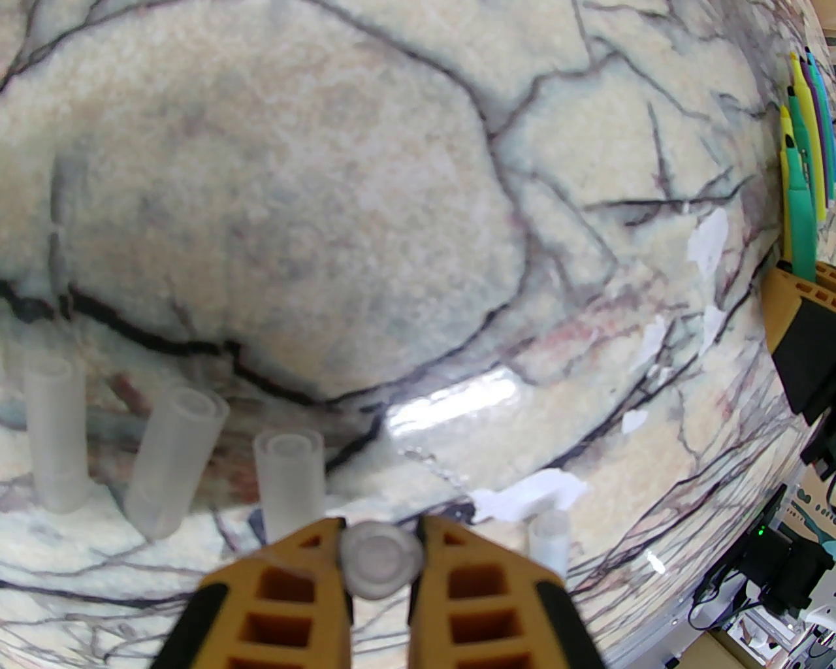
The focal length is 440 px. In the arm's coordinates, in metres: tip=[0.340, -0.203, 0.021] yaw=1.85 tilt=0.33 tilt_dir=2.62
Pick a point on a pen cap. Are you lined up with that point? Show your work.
Pen cap: pixel (187, 419)
Going straight down, the gripper lands at: (342, 488)
Offset right in the picture ≈ -0.034 m
Offset up in the picture ≈ 0.027 m
Picture right, in the arm's axes = (cos(yaw), sin(yaw)) = (cos(1.85), sin(1.85)) = (-0.276, 0.961)
Picture up, in the arm's axes = (-sin(yaw), cos(yaw)) = (-0.961, -0.276)
Move = offset right * picture right + offset up * picture up = -0.034 * (-0.276, 0.961) + 0.027 * (-0.961, -0.276) = (-0.017, -0.040) m
Goal = tip + move = (0.340, -0.203) + (-0.017, -0.040) = (0.323, -0.243) m
Length of the move = sqrt((-0.017)^2 + (-0.040)^2) = 0.043 m
Lined up (within 0.02 m)? 0.043 >= 0.02, so no
